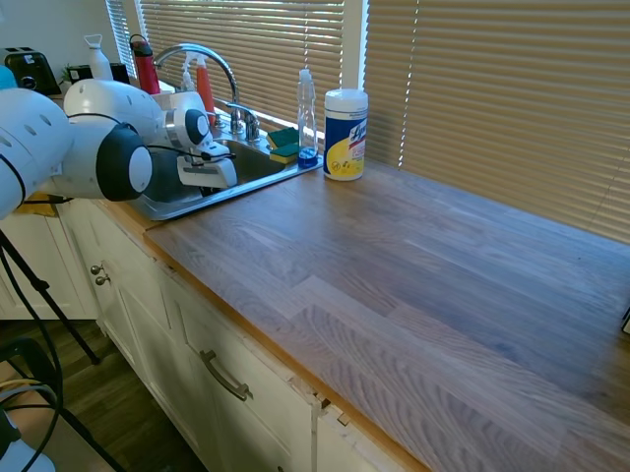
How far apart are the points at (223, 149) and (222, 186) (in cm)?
9.7
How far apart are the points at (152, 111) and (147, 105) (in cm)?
1.3
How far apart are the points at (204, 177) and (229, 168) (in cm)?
9.4
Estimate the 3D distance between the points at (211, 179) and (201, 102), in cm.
19.9
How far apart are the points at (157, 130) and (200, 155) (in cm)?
29.6
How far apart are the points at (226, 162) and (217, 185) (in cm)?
7.4
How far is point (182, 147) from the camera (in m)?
0.933
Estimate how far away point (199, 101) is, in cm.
98.0
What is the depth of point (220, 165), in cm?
100.5
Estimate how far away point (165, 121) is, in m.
0.898
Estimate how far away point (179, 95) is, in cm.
95.1
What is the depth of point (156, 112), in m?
0.697
